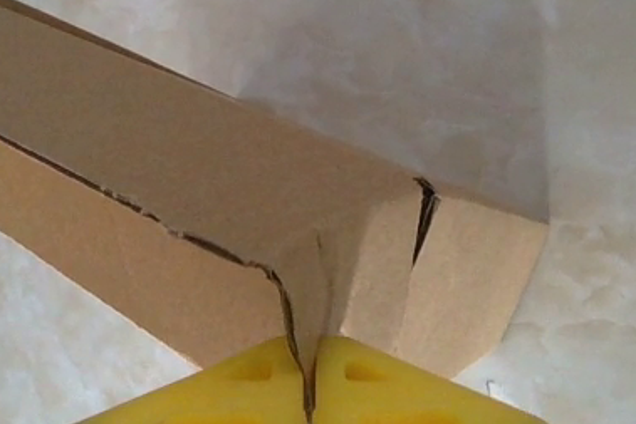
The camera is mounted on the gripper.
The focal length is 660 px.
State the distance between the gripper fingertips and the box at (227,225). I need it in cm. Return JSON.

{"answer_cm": 2.6}

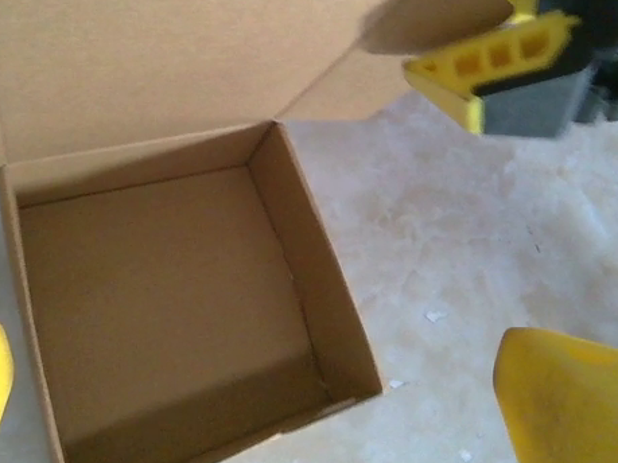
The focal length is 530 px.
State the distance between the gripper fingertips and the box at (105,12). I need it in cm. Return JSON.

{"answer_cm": 9.9}

